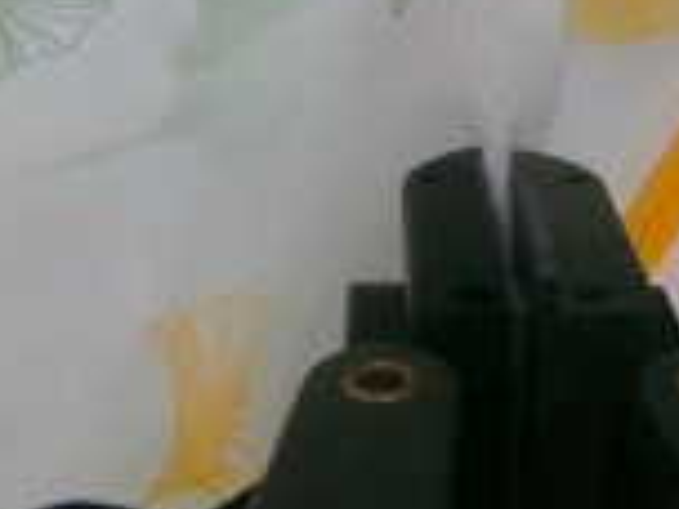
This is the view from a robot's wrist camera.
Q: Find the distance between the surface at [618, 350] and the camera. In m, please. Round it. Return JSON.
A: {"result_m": 0.08}
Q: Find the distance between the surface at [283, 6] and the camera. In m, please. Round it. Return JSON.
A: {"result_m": 0.22}
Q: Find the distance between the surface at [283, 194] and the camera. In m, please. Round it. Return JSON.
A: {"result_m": 0.19}
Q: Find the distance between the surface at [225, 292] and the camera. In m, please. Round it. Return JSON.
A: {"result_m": 0.18}
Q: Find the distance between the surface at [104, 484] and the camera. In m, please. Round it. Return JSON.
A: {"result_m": 0.17}
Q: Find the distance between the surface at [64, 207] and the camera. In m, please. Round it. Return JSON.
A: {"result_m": 0.20}
